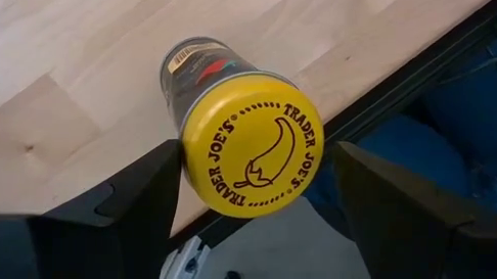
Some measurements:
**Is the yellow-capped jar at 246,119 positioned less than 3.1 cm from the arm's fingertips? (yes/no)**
yes

